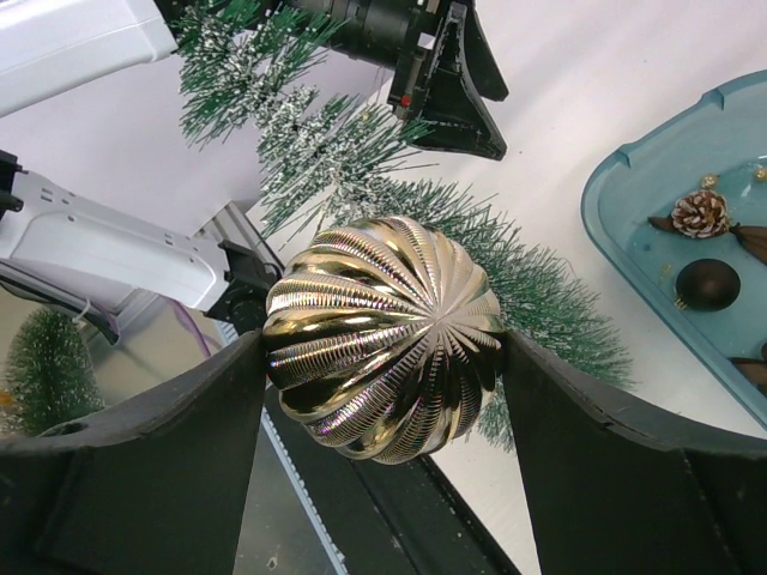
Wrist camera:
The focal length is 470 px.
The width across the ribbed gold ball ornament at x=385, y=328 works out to sixty-eight millimetres.
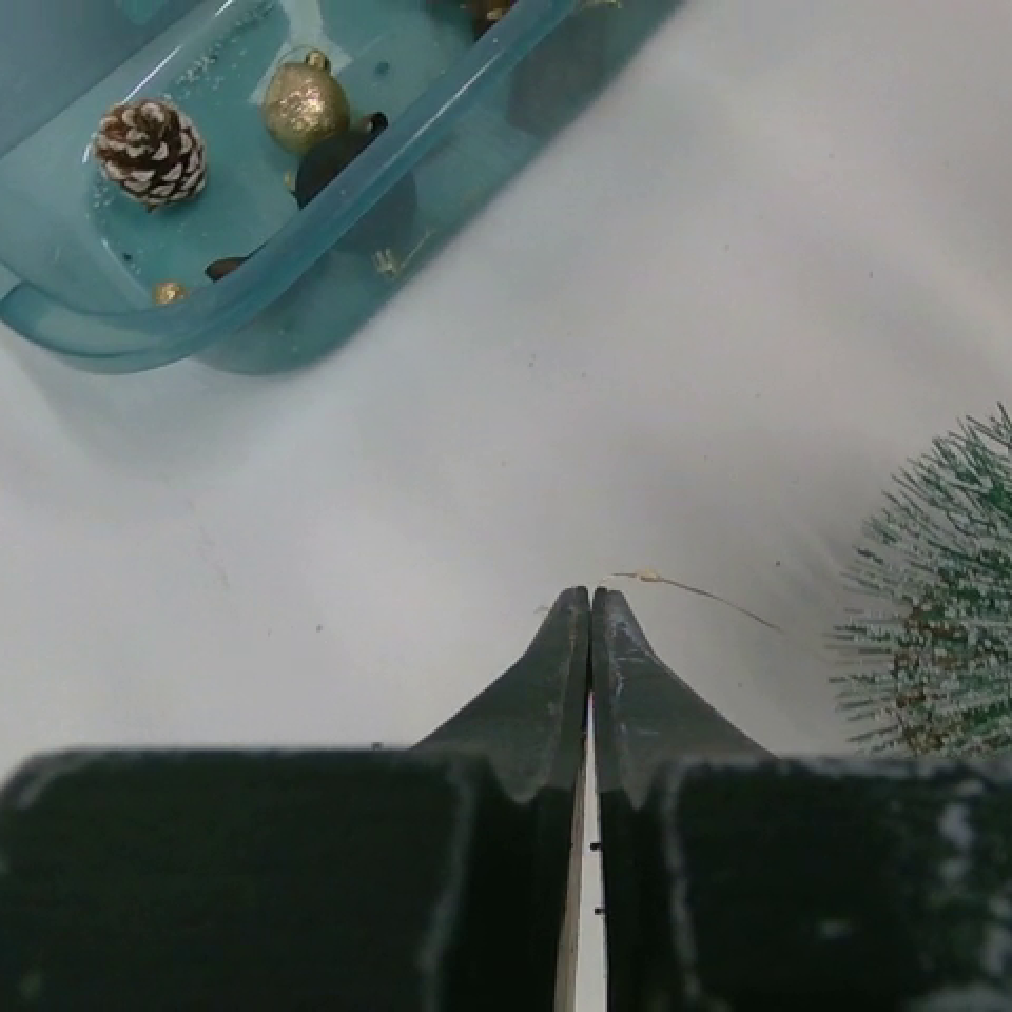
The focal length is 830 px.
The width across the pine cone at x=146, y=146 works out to forty-three millimetres.
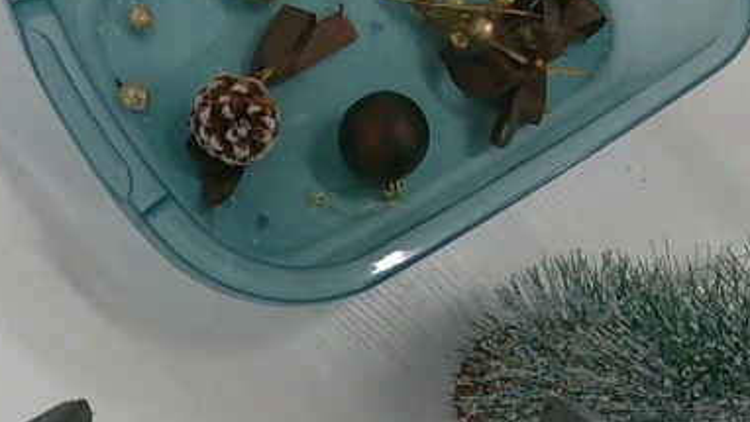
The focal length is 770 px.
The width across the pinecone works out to forty-three millimetres.
